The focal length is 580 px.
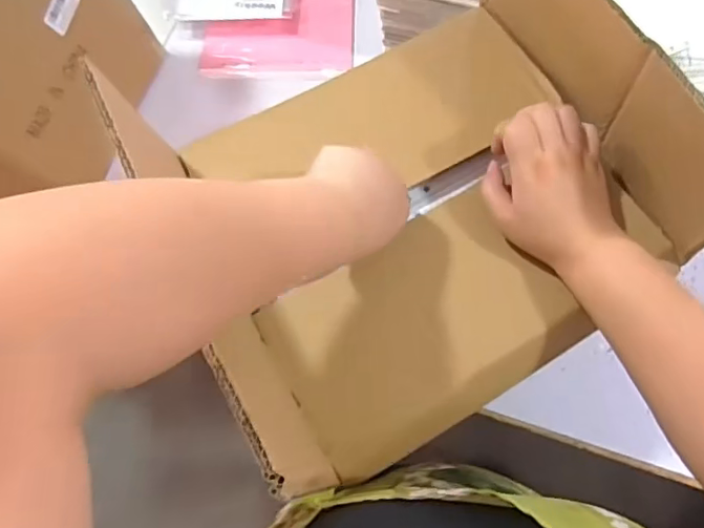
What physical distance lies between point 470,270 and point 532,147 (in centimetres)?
11.1

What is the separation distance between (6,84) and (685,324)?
654 mm

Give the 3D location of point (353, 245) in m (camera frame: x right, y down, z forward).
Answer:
(0.003, -0.013, 0.376)

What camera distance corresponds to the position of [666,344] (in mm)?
378

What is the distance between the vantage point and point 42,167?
0.693m

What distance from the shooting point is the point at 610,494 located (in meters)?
1.205

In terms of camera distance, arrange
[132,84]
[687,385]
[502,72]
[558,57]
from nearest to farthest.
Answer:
1. [687,385]
2. [558,57]
3. [502,72]
4. [132,84]

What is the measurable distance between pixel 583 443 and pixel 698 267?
25.6cm

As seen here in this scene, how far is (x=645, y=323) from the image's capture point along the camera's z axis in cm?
38.8

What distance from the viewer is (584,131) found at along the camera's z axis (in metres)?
0.432

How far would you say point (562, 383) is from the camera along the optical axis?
2.106 feet

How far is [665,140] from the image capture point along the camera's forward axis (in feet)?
1.271

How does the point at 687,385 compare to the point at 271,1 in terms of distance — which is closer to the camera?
the point at 687,385

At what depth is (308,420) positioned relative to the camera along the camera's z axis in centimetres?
44.4

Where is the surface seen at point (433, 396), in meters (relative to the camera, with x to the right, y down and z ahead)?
(0.064, 0.098, 0.445)

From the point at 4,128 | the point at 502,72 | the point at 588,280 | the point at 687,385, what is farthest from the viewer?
the point at 4,128

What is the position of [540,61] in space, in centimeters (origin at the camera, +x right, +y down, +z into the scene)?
(17.1, -18.2, 49.5)

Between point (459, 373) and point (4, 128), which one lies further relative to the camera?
point (4, 128)

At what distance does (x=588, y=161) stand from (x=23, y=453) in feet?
1.278

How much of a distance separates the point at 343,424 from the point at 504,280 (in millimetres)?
165

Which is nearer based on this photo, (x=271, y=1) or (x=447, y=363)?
(x=447, y=363)

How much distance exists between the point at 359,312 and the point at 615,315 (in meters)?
0.191

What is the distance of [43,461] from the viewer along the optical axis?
18.4 cm
